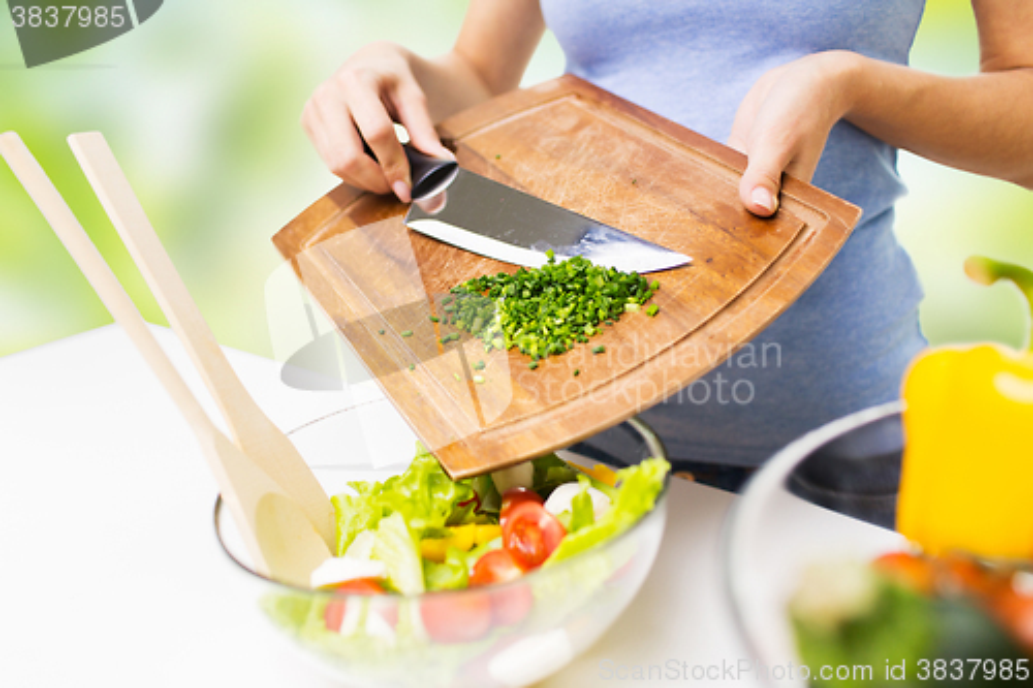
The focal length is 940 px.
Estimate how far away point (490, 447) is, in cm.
51.2
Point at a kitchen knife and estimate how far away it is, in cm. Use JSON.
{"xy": [517, 222], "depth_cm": 69.9}
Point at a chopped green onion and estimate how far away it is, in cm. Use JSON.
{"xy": [546, 304], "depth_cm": 60.2}
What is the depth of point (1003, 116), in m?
0.72
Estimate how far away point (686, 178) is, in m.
0.69
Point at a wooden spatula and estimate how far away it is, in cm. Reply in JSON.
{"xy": [201, 335], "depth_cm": 49.6}
